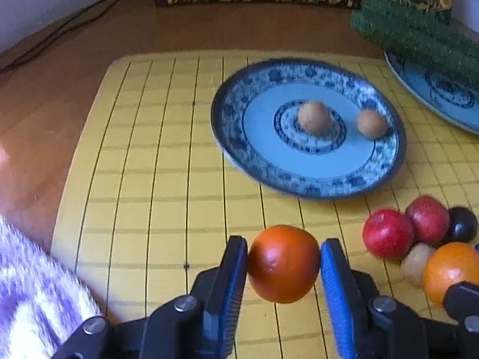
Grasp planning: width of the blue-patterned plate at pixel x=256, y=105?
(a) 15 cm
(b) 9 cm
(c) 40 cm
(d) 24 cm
a
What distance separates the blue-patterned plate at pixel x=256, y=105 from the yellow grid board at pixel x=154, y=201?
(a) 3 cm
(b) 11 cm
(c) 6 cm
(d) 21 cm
b
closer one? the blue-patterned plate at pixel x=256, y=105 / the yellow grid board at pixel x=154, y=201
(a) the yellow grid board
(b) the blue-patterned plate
a
